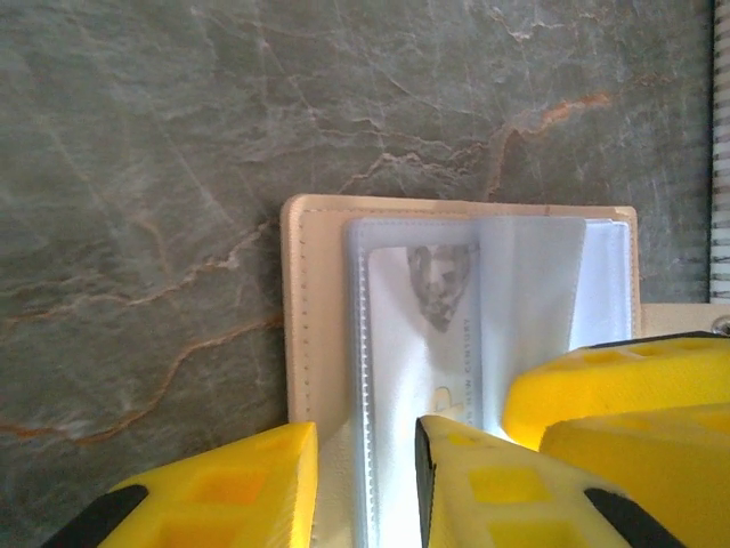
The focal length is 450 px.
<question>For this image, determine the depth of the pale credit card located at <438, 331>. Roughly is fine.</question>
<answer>approximately 11 cm</answer>
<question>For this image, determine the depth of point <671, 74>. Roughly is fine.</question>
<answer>approximately 22 cm</answer>
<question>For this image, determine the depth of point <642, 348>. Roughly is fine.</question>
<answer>approximately 12 cm</answer>
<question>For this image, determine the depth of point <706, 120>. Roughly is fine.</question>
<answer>approximately 25 cm</answer>
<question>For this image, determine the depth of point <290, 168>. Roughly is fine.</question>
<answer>approximately 10 cm</answer>
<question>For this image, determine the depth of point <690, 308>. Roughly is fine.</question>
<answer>approximately 19 cm</answer>
